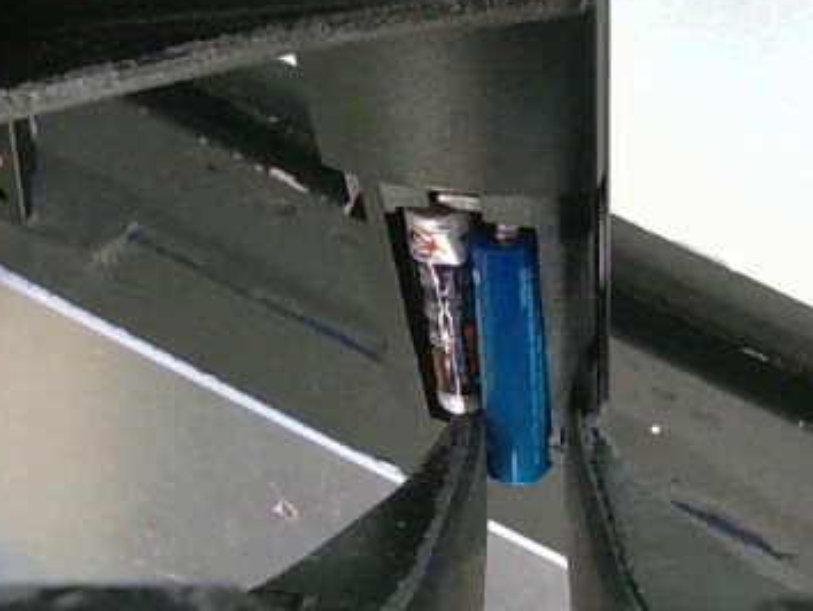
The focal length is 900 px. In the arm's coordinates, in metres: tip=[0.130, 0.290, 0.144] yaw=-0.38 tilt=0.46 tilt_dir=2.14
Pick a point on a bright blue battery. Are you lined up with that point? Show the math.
Bright blue battery: at (506, 258)
Going straight down, the gripper lands at: (526, 424)
Gap right in the picture ≈ -0.001 m
Gap up in the picture ≈ 0.034 m
Picture right, in the arm's axes = (cos(yaw), sin(yaw)) = (cos(-0.38), sin(-0.38)) = (0.929, -0.371)
Picture up, in the arm's axes = (-sin(yaw), cos(yaw)) = (0.371, 0.929)
Move = gap right · picture right + gap up · picture up = -0.001 · (0.929, -0.371) + 0.034 · (0.371, 0.929) = (0.012, 0.032) m
Target = tip + move = (0.130, 0.290) + (0.012, 0.032) = (0.142, 0.322) m
Length of the move = √(0.012² + 0.032²) = 0.034 m
Lined up (within 0.02 m)? 0.034 ≥ 0.02, so no
